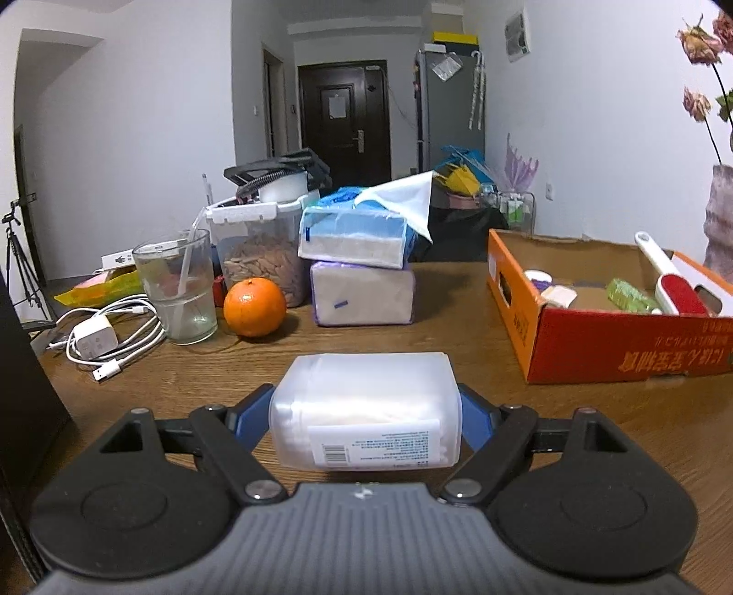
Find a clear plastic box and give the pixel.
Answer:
[367,408]

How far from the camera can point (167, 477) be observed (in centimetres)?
5.6

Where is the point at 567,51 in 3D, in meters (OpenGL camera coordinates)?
(0.977, 1.232, -1.087)

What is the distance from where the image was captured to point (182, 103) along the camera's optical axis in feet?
6.591

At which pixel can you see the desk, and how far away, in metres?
(458, 339), 0.320 metres

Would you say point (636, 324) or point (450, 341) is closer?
point (636, 324)

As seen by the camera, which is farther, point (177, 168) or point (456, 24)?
point (456, 24)

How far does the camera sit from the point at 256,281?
33.3 cm

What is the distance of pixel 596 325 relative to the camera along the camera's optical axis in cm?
21.4

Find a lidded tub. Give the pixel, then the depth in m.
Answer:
[259,256], 0.368 m

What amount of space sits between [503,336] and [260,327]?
9.38 inches

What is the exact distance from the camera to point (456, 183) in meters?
2.428

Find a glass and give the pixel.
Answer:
(179, 293)

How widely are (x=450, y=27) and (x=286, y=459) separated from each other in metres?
3.941

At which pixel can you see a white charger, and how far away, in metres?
[94,337], 0.290 metres

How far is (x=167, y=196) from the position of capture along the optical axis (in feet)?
7.617

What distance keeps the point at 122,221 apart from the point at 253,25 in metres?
2.099

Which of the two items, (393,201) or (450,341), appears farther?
(393,201)

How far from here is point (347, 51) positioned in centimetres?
355.5

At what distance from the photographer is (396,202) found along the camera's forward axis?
0.358 metres

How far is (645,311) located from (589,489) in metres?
0.377

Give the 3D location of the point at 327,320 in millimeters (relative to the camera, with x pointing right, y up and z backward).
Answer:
(-38, -15, -347)
